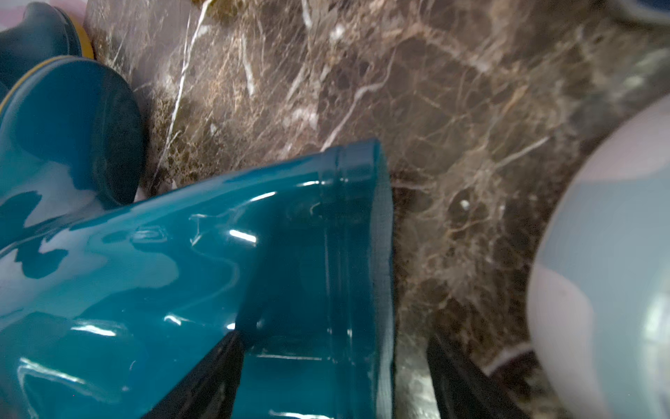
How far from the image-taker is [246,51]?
164 millimetres

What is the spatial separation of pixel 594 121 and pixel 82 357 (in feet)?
0.73

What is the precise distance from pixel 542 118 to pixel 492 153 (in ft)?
0.06

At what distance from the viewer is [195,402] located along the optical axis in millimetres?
64

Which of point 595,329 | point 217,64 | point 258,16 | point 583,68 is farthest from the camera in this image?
point 217,64

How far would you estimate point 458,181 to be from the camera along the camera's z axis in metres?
0.10

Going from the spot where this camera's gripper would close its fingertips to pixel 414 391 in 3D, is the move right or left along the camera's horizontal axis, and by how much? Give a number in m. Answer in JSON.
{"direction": "right", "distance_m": 0.037}

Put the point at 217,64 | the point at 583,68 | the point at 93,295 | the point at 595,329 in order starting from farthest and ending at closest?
1. the point at 217,64
2. the point at 93,295
3. the point at 583,68
4. the point at 595,329

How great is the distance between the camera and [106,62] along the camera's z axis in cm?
29.2

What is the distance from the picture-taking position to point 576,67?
0.08 meters

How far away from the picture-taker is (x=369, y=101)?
118 millimetres

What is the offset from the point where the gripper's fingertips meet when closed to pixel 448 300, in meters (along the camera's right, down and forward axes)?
(0.049, -0.015, 0.004)

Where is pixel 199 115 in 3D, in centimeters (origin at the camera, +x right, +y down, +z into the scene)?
(-10.9, -7.2, 19.2)

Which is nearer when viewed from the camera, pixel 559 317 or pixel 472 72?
pixel 559 317

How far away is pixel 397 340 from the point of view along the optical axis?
10.9 cm

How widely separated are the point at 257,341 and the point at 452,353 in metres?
0.07

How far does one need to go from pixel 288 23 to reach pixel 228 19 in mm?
63

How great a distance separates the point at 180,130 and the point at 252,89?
0.09 metres

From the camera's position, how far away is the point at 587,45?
0.257 feet

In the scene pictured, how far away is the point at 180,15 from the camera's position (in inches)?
8.08

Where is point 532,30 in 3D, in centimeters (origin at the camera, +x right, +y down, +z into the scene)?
(7.3, -6.1, 8.5)

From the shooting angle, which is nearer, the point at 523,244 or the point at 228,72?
the point at 523,244

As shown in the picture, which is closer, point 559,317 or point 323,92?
point 559,317

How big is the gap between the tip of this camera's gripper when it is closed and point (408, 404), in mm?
48

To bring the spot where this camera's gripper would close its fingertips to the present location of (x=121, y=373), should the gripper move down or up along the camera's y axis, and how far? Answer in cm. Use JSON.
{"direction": "down", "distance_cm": 1.8}

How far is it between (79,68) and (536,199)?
307 millimetres

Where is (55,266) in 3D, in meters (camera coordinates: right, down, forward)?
(-0.126, 0.024, 0.106)
